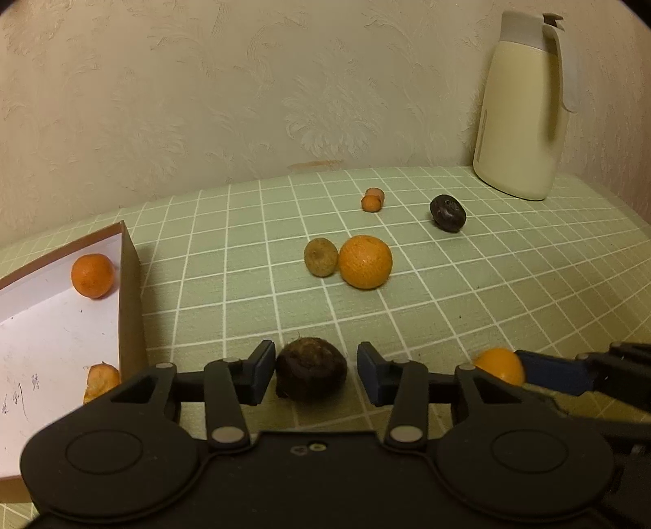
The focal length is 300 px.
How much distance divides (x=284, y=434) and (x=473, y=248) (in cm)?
25.8

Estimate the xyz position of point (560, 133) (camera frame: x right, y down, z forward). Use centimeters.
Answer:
(31.8, -18.8, 27.2)

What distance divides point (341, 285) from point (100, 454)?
198mm

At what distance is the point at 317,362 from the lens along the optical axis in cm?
15.2

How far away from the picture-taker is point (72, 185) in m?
0.32

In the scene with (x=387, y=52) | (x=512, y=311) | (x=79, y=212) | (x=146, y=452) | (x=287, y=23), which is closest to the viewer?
(x=146, y=452)

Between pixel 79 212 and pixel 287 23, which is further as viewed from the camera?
pixel 79 212

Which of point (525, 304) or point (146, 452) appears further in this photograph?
point (525, 304)

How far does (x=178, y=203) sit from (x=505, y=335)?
36.3cm

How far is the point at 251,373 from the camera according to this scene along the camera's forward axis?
0.11m

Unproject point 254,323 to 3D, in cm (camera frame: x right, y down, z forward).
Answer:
(-4.4, 3.2, 20.3)

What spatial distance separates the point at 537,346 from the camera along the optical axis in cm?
17.5

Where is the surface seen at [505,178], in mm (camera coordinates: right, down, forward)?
(254, -132, 343)

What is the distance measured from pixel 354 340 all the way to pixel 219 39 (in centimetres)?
36.1

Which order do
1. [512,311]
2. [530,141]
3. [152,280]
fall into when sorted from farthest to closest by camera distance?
[530,141] > [152,280] > [512,311]

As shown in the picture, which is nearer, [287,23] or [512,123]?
[287,23]

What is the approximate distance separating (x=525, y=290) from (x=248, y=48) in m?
0.39

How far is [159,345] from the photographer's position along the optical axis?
187 millimetres

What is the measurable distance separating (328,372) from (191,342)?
0.326ft

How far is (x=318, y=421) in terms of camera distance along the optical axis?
0.492ft

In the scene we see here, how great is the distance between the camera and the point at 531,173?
1.040 ft

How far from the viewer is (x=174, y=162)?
13.87 inches

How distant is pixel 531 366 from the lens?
0.13m
